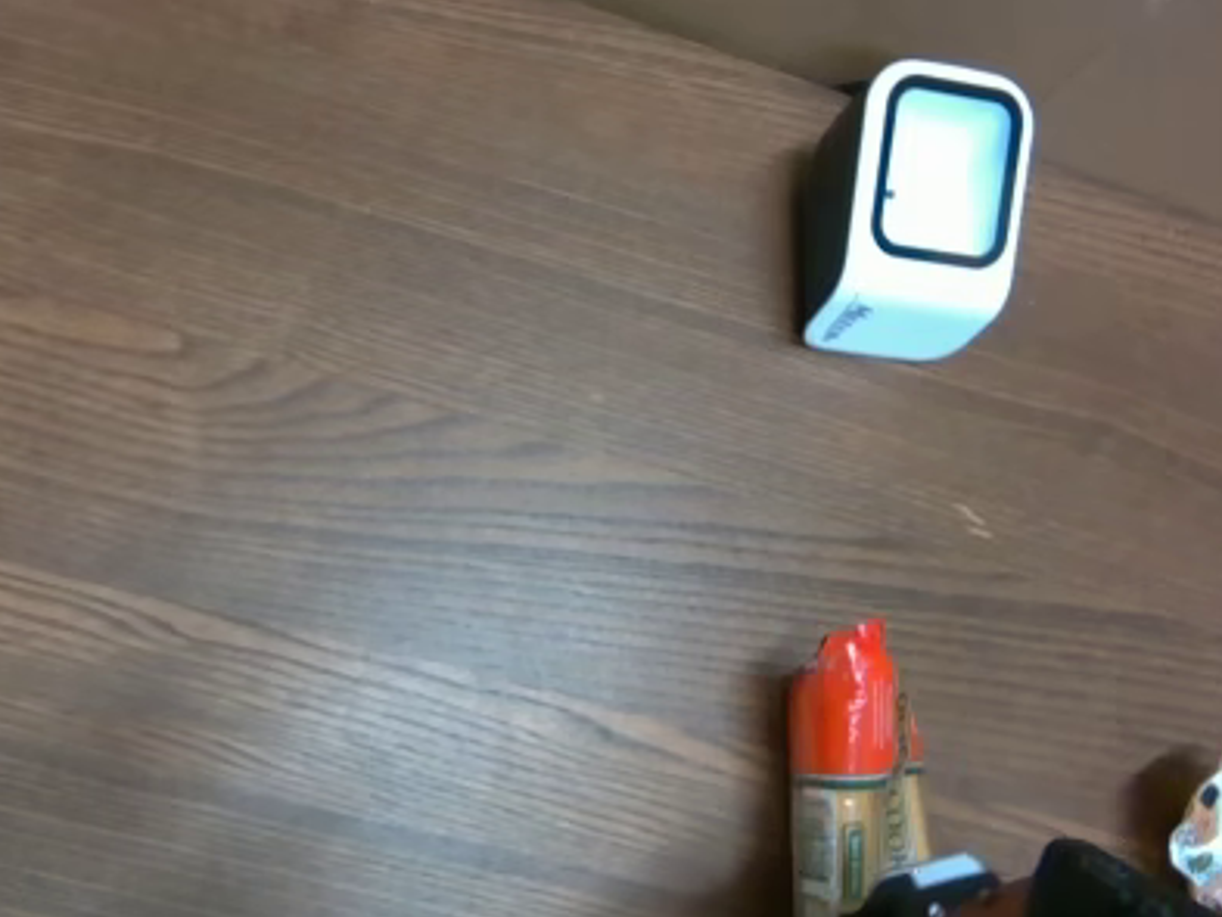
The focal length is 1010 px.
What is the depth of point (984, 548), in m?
0.524
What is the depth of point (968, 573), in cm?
51.9
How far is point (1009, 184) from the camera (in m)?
0.483
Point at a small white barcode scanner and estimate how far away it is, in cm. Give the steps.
Position in the image: (921, 153)
Edge pixels: (891, 356), (932, 63)
Size in the image = √((932 - 891)² + (356 - 63)²) = 296 px
Real size ≈ 13.8 cm
Depth = focal length × real size / size in the image = 1010 × 13.8 / 296 = 47.1 cm
